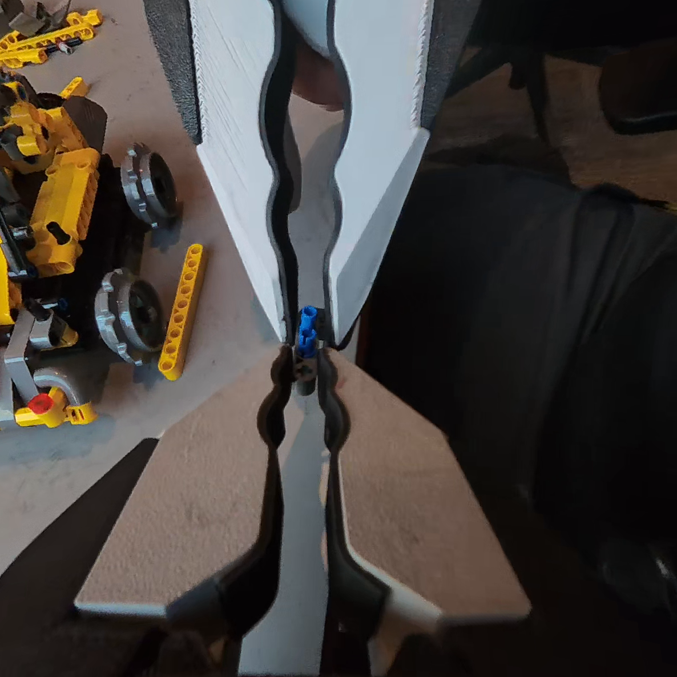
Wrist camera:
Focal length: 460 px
1. Which has the lower depth value, the point at (433,140) or the point at (168,573)? Tell me briefly.
Should be the point at (168,573).
2. Which has the lower depth value, the point at (389,20) or the point at (584,465)? Tell me briefly.
Should be the point at (389,20).
3. Which has the lower depth value, the point at (289,411) or the point at (254,399)? Tell me briefly.
Should be the point at (254,399).
4. Tell me the distance from the camera to the point at (309,333). (in cm) Tell me briefly.
Around 14.6cm.
5. From the point at (389,20), how far is the point at (254,399), in cm? Tell me briefly.
approx 10.0cm
